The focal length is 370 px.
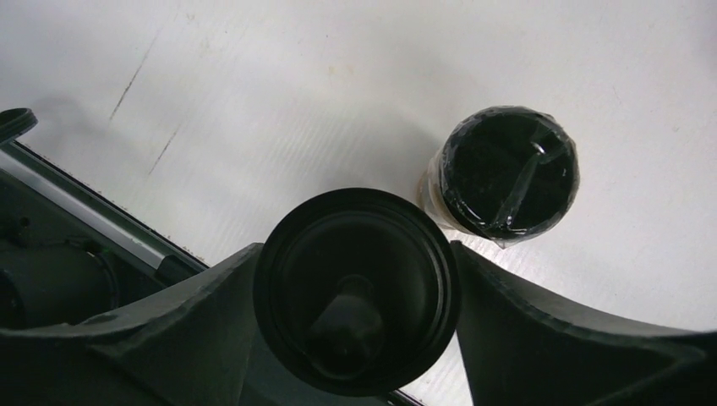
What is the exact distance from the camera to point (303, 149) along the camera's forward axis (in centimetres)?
21.7

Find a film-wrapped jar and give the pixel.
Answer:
[510,173]

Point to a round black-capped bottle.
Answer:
(355, 292)

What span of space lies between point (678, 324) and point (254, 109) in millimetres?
273

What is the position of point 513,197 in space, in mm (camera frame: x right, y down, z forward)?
(44, -3, 104)

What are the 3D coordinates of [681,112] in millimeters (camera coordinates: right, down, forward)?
(181, -53, 203)

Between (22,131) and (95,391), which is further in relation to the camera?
(22,131)

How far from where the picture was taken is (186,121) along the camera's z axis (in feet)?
0.730

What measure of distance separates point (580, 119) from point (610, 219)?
59 millimetres

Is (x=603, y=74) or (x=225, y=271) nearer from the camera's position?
(x=225, y=271)

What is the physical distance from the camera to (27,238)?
222 mm

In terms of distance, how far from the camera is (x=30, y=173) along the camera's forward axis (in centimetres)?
23.1

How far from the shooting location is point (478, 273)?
0.109 m

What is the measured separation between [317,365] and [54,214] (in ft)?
0.789

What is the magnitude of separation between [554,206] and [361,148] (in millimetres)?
129

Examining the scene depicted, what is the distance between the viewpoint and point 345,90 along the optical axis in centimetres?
21.6

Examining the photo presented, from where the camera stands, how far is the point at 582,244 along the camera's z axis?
20.7 centimetres

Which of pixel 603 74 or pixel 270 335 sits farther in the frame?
pixel 603 74

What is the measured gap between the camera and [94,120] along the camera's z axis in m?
0.227
